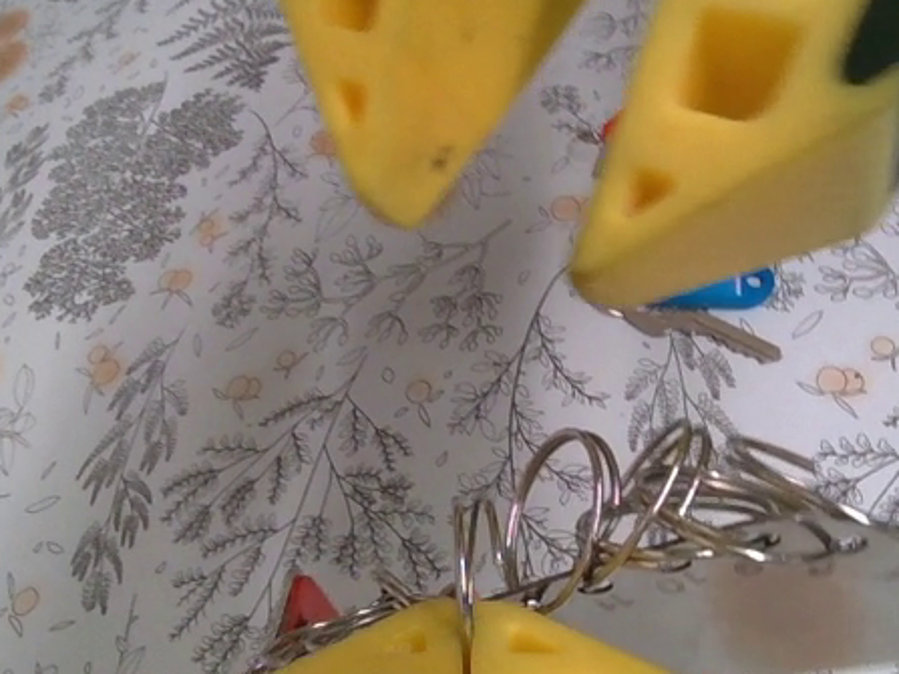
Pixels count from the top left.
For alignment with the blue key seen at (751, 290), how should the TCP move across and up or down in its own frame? Right: 98 millimeters, down: 24 millimeters.
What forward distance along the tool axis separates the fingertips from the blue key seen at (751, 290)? About 176 millimeters.
